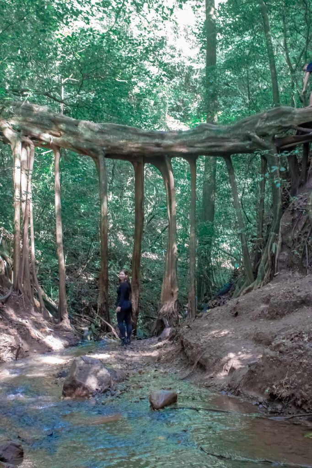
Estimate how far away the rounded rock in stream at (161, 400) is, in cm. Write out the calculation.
Edges: (149, 402), (177, 395)
Real size ≈ 32.3 cm
Size in the image = √((177 − 149)² + (402 − 395)²) = 29 px
Focal length ≈ 460 px
Distance from the camera = focal length × real size ÷ size in the image = 460 × 32.3 ÷ 29 = 512.3 cm
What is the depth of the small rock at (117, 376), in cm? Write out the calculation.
Edges: (110, 375), (126, 375)
Real size ≈ 22.8 cm
Size in the image = 126 − 110 = 16 px
Distance from the camera = focal length × real size ÷ size in the image = 460 × 22.8 ÷ 16 = 655.5 cm
